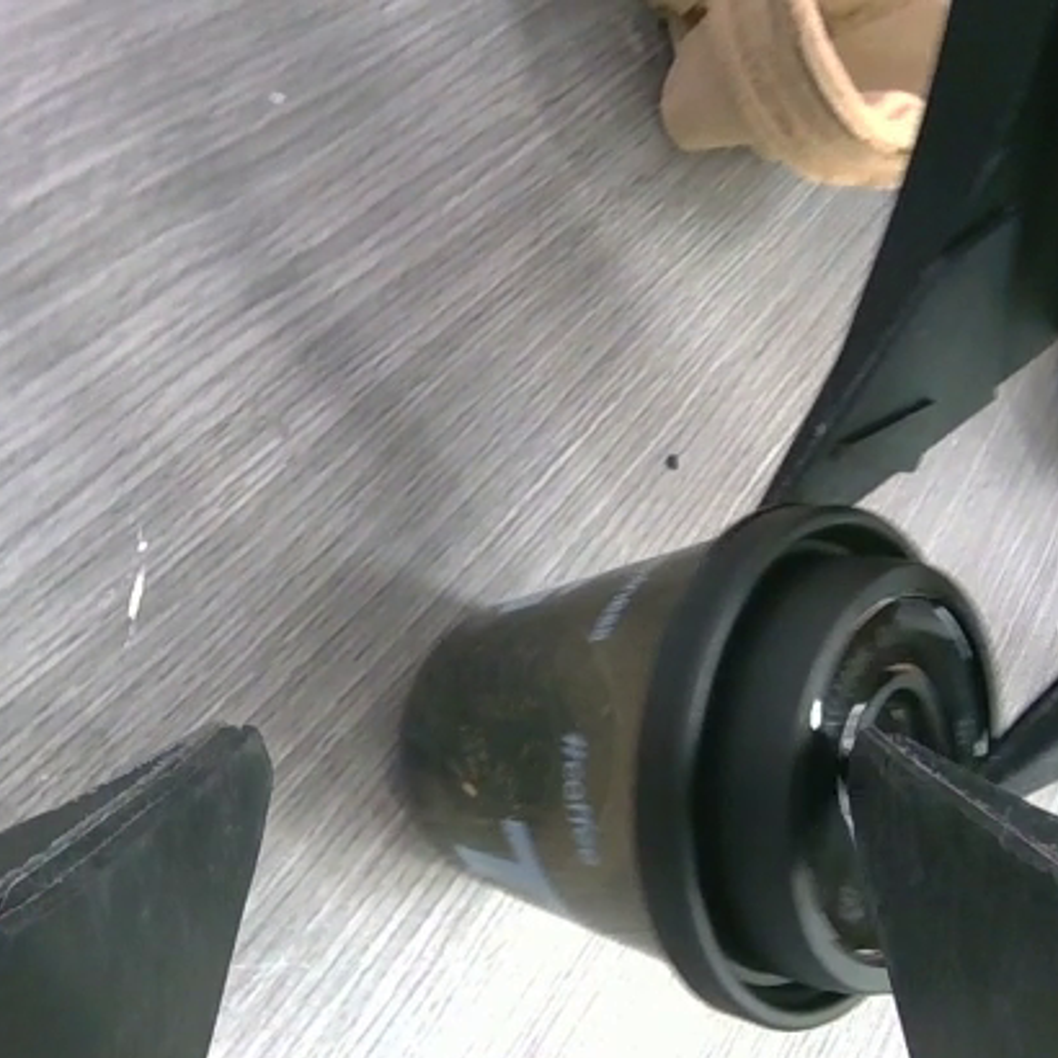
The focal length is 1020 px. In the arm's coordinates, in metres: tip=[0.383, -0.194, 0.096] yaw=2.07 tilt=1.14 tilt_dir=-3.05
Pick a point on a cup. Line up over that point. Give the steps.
Cup: pixel (576, 772)
Spot straight below the gripper: (296, 747)
Gap right in the image ~ 0.012 m
Gap up in the image ~ -0.004 m
Image right, in the arm's axes = (cos(yaw), sin(yaw)) = (cos(2.07), sin(2.07)) = (-0.479, 0.878)
Image up, in the arm's axes = (-sin(yaw), cos(yaw)) = (-0.878, -0.479)
Move = gap right * image right + gap up * image up = 0.012 * (-0.479, 0.878) + (-0.004) * (-0.878, -0.479) = (-0.002, 0.012) m
Target = tip + move = (0.383, -0.194) + (-0.002, 0.012) = (0.381, -0.182) m
Distance to move = sqrt((-0.002)**2 + 0.012**2) = 0.012 m
Lined up to begin with (within 0.02 m)? 0.012 < 0.02, so yes
